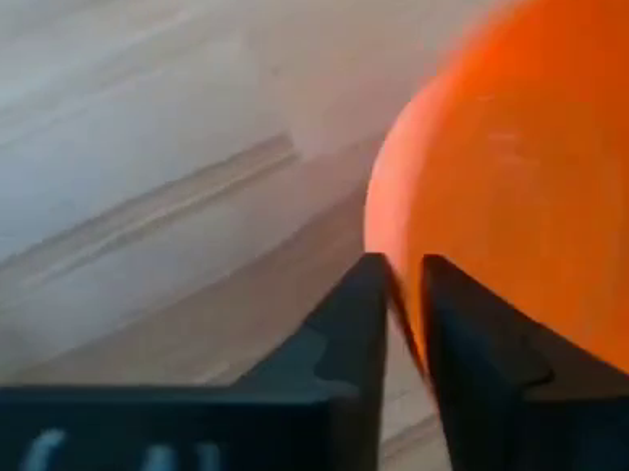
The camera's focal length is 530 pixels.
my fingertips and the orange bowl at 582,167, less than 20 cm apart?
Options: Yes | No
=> Yes
